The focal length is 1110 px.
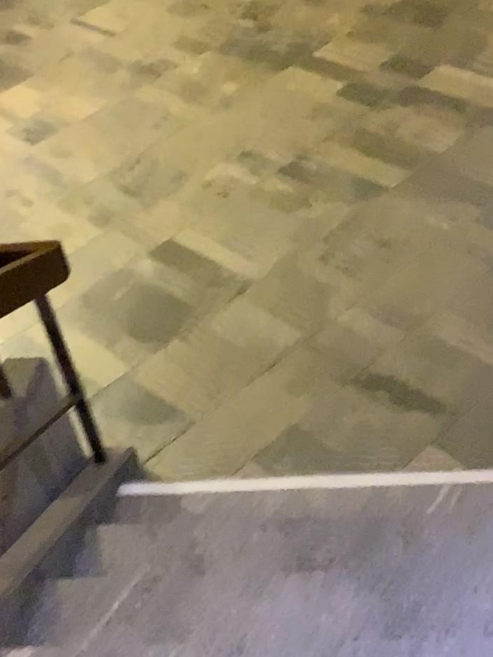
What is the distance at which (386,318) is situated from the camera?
4.41 metres

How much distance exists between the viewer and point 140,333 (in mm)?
4584

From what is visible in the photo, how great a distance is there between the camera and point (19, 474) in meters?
3.61

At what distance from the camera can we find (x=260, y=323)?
178 inches

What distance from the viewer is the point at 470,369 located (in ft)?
13.4

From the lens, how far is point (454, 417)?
3889 mm

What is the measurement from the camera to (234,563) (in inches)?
124

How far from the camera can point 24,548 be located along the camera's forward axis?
3214mm

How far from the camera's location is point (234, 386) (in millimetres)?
4242

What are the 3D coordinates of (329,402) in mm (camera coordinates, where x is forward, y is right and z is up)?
(4081, 303, -269)

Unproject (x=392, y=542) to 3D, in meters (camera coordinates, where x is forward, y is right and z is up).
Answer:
(3.16, 0.41, -0.61)
